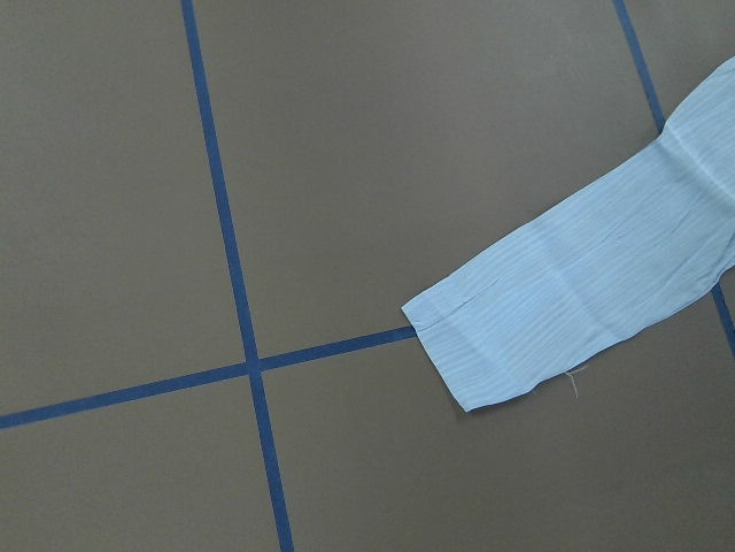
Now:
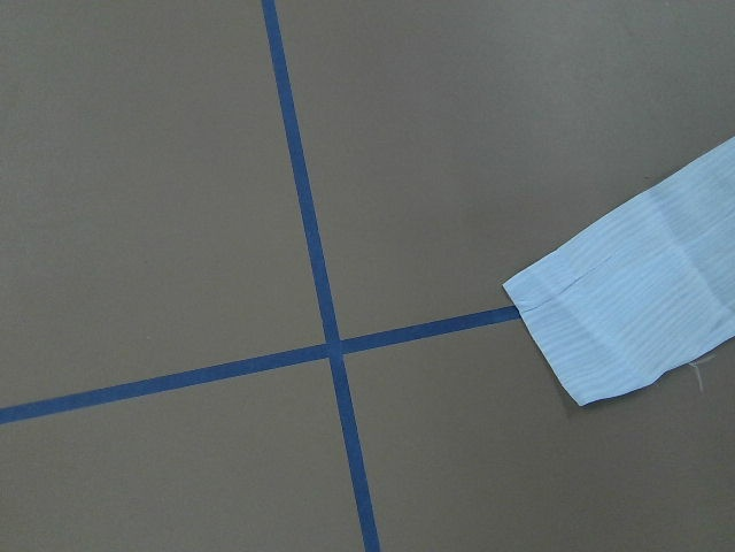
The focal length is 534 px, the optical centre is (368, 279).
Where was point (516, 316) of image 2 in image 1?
[412, 335]
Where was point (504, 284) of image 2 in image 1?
[403, 307]
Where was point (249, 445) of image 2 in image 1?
[179, 451]
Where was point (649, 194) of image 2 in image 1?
[531, 226]
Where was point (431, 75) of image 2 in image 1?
[340, 124]
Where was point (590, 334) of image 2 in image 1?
[477, 349]
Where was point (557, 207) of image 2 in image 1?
[450, 239]
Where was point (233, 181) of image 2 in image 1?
[165, 221]
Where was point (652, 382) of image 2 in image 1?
[529, 390]
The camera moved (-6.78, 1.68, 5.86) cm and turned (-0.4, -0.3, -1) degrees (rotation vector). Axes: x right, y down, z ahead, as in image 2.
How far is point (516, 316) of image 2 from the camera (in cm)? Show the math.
In image 1: (412, 335)
Lens distortion: small
Corrected for the turn = (412, 335) rotated by (0.4, 0.3, 1) degrees = (414, 332)
Disparity in x = 414 - 516 = -102 px
Pixels from centre = 414 - 368 = 46 px
Depth = (focal length * move right - pixels from centre * move ahead) / disparity = (534 * (-6.78) - 46 * 5.86) / (-102) = (-3620.52 - 269.56) / (-102) = -3890.08 / (-102) = 38.1 cm
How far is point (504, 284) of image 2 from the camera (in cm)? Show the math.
In image 1: (403, 307)
Lens distortion: small
Corrected for the turn = (403, 307) rotated by (0.4, 0.3, 1) degrees = (405, 304)
Disparity in x = 405 - 504 = -99 px
Pixels from centre = 405 - 368 = 37 px
Depth = (focal length * move right - pixels from centre * move ahead) / disparity = (534 * (-6.78) - 37 * 5.86) / (-99) = (-3620.52 - 216.82) / (-99) = -3837.34 / (-99) = 38.8 cm
